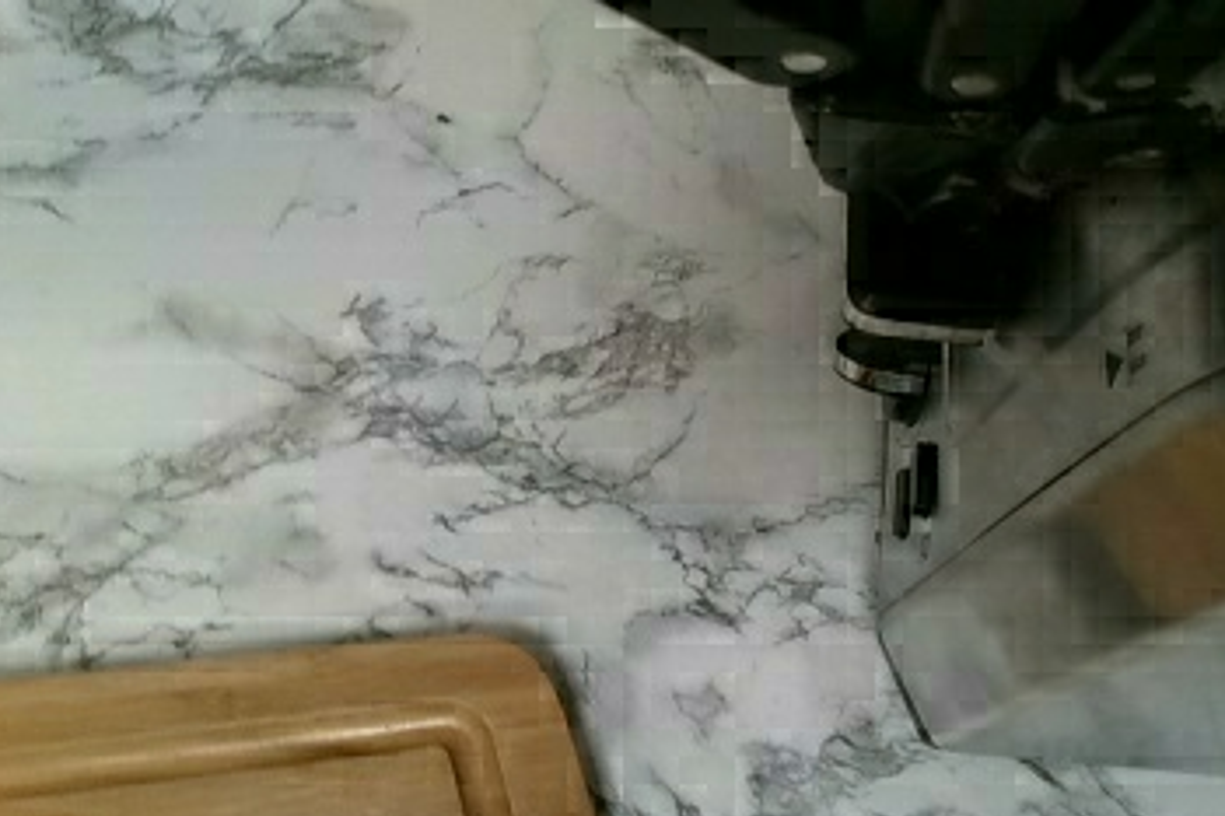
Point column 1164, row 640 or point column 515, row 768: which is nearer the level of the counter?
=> It's point column 515, row 768.
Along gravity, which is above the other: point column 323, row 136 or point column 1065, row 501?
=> It's point column 1065, row 501.
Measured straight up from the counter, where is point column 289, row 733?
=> It's 1.9 cm up.
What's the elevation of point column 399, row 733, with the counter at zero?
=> It's 1.9 cm up.
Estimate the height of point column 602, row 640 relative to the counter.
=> Its height is 0.0 cm.
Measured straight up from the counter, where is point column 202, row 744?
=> It's 1.9 cm up.
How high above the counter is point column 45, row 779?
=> Its height is 2.0 cm.
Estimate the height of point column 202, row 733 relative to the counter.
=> It's 1.9 cm up.
